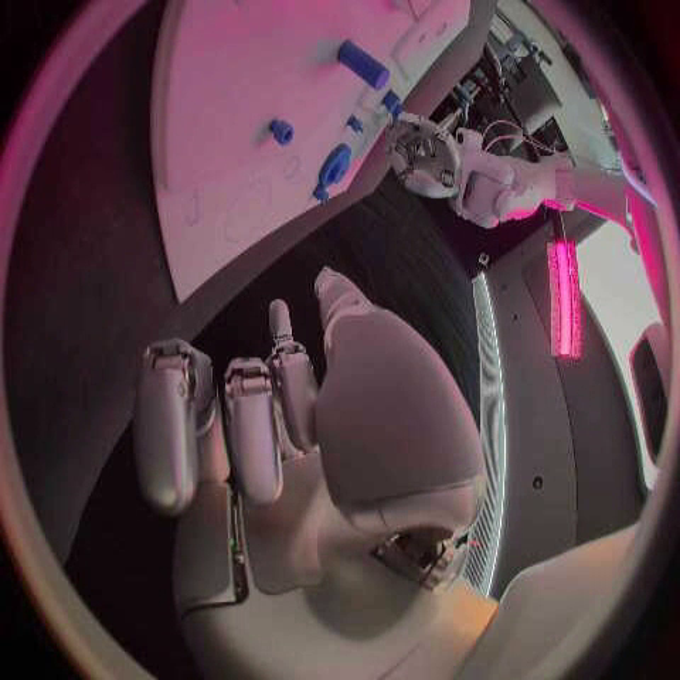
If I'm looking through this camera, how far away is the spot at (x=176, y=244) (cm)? Roughly 10.5 centimetres from the viewpoint.
